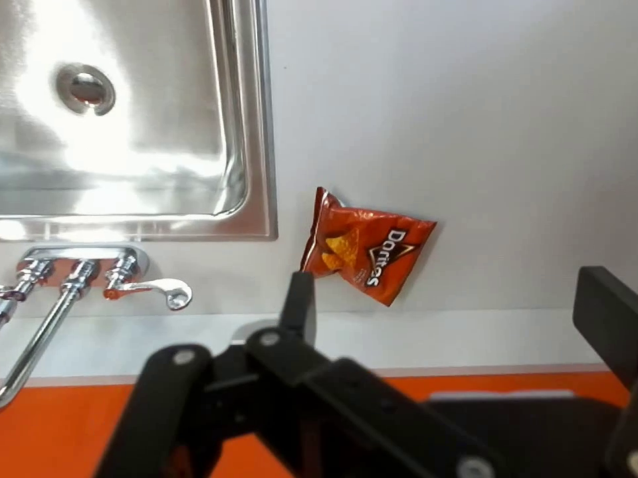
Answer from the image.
Operator: If I drew a straight line from the sink at (143, 106) to point (630, 350), how long would it be in mm?
Robot: 624 mm.
Operator: Looking at this photo, is point (83, 115) or the countertop at (509, 153) farther from where the picture was taken?
Robot: Point (83, 115).
Operator: How far from the camera would you say the sink at (143, 106) is in mm?
Robot: 632 mm.
Operator: Report the point-to-point distance between point (518, 301) and the countertop at (509, 153). [mm]
Robot: 240 mm.
Operator: How far off is point (518, 301) from whoever took this picture in mm?
Robot: 681 mm.
Operator: is point (530, 273) more distant from the lens than point (630, 350)
True or false?
Robot: True.
Operator: Seen from the camera, which is farther off, point (561, 428) or point (121, 183)?
Robot: Point (121, 183).
